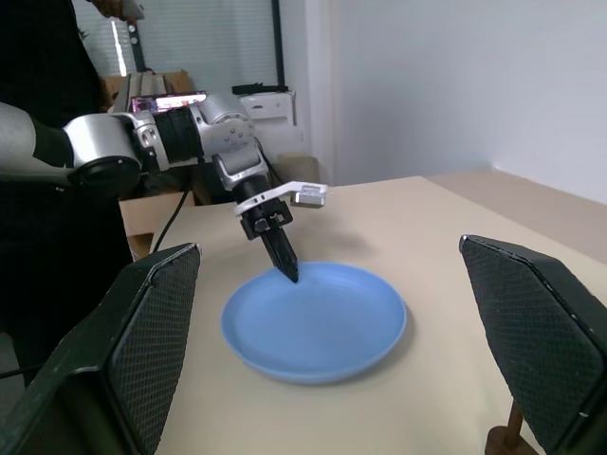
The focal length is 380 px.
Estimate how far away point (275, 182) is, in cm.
52.8
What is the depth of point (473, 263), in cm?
9.5
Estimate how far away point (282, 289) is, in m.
0.448
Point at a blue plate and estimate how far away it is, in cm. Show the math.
Location: (321, 329)
Edges: (221, 323), (405, 323)
Size in pixels = 405 - 221 = 184 px
Real size ≈ 17.7 cm
Depth = focal length · real size / size in pixels = 380 · 17.7 / 184 = 36.6 cm
